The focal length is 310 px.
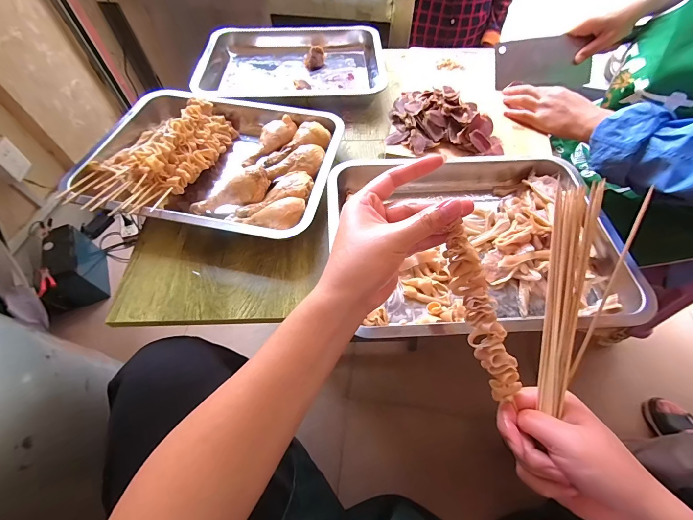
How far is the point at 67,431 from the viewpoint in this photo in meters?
0.434

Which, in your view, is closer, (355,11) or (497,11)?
(355,11)

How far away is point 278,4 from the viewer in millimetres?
770

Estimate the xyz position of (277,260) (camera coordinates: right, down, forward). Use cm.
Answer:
(-10.1, 0.1, 45.9)

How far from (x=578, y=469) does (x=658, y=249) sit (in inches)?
22.86

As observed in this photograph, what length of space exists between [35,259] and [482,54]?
1.306m

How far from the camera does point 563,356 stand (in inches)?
10.15

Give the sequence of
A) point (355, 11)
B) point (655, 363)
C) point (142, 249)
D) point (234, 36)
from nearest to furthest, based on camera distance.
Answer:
point (142, 249), point (234, 36), point (355, 11), point (655, 363)

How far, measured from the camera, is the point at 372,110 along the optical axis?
0.596 m

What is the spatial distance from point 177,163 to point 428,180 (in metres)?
0.393

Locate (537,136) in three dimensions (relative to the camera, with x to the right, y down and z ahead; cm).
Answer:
(32.0, -20.6, 52.2)

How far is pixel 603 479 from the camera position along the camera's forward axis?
23.7 cm

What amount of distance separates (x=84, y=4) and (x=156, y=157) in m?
0.826

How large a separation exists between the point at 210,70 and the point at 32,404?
616 millimetres

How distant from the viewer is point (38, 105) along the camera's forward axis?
0.881m

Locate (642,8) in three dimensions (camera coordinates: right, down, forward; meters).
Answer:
(0.492, -0.417, 0.518)

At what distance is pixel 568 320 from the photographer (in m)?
0.254

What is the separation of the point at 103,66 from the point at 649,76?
142.5 cm

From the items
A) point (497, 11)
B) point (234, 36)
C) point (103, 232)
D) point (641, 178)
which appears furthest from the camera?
point (497, 11)

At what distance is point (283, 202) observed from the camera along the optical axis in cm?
41.7

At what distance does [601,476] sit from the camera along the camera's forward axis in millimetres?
237

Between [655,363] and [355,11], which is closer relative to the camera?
[355,11]

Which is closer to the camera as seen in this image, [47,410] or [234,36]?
[47,410]
